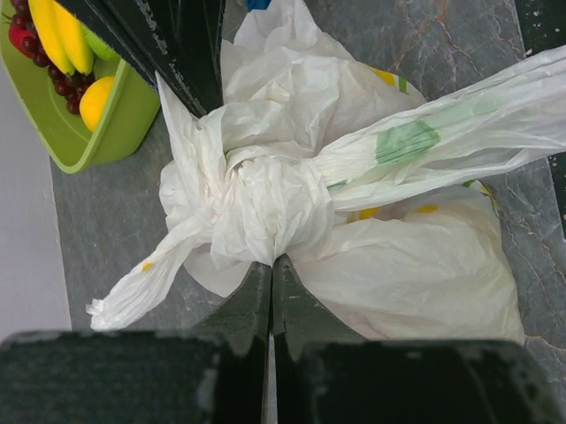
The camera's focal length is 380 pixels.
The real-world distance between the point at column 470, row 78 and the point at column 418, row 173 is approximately 15.9 centimeters.
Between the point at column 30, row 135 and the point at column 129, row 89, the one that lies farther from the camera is the point at column 30, row 135.
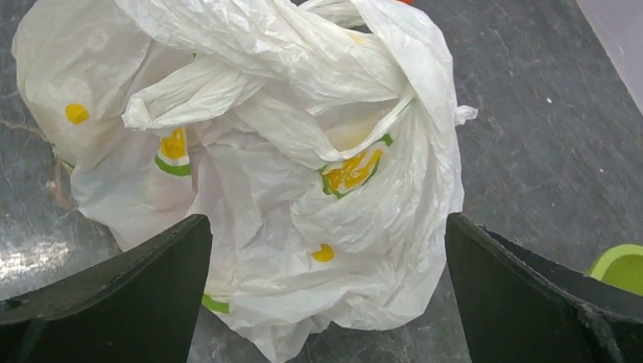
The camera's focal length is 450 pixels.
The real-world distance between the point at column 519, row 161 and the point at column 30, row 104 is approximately 42.6 centimeters.
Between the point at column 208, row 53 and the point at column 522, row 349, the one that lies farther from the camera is the point at column 208, row 53.
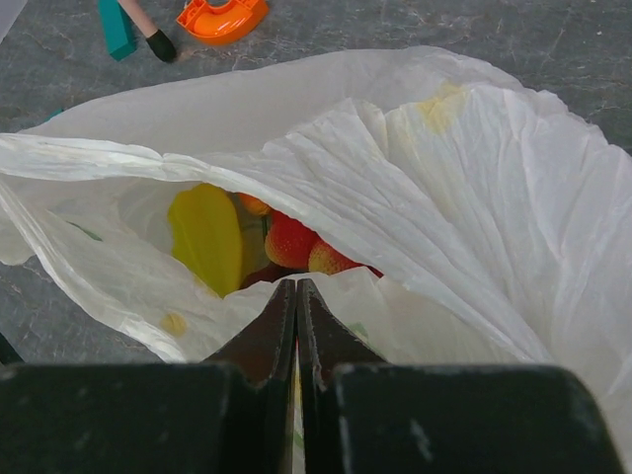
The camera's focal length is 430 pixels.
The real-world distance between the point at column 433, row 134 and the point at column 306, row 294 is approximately 12.1 centimeters.
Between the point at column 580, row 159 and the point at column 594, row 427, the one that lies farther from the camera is the point at column 580, row 159.
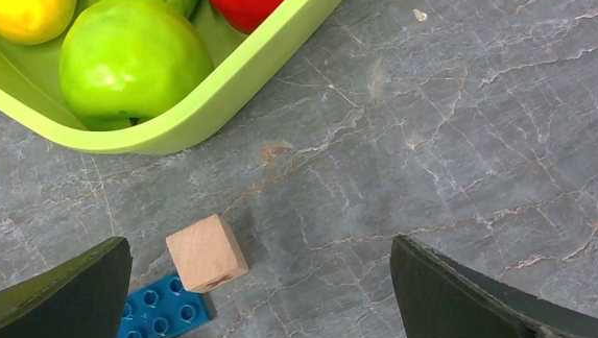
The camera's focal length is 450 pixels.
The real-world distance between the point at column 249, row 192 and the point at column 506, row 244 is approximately 14.1 centimeters.
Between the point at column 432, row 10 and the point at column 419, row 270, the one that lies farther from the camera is the point at column 432, row 10.
